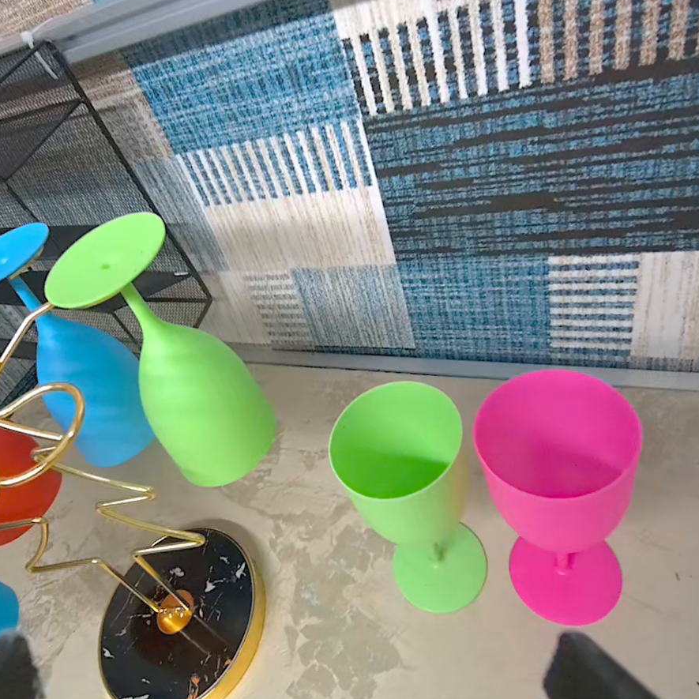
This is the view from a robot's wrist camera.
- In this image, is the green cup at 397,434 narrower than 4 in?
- yep
